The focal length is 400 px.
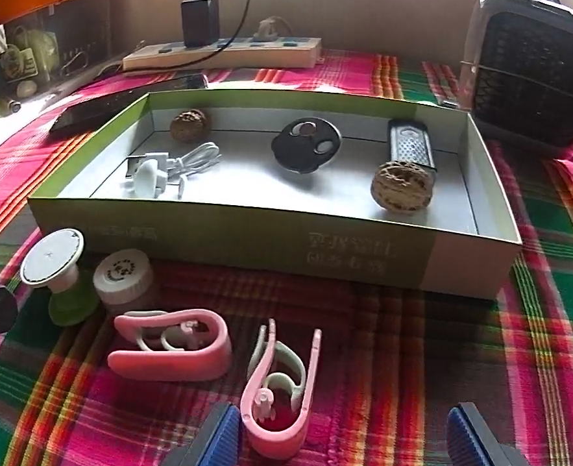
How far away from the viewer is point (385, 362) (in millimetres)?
144

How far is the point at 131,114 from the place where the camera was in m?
0.275

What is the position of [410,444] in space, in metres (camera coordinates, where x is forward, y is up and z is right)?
(0.118, -0.071, 0.042)

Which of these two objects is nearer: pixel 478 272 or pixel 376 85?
pixel 478 272

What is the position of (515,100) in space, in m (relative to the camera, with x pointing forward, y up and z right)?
(0.270, 0.114, 0.175)

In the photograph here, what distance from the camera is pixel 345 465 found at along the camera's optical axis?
114 millimetres

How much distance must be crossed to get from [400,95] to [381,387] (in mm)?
330

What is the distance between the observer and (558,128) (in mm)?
261

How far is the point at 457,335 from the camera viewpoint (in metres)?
0.152

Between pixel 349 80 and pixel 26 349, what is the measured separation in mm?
388

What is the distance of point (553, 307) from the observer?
0.531 ft

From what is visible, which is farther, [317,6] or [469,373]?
[317,6]

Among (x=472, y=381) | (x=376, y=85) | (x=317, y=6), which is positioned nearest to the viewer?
(x=472, y=381)

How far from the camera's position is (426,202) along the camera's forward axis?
201mm

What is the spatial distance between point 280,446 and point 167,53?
497mm

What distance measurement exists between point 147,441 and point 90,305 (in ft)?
0.237

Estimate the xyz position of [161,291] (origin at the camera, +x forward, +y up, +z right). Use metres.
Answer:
(0.177, -0.025, -0.058)

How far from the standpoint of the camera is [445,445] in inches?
4.56

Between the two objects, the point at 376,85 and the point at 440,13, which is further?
the point at 440,13

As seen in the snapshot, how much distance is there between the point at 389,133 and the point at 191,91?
149 millimetres

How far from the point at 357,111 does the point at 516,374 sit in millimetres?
203

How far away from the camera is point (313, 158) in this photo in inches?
9.42

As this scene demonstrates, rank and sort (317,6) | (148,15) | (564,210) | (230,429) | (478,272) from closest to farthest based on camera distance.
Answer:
(230,429)
(478,272)
(564,210)
(317,6)
(148,15)
